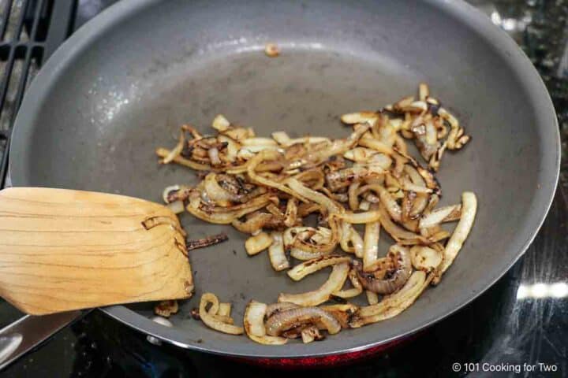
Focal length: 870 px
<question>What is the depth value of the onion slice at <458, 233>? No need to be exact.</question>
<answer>46 cm</answer>
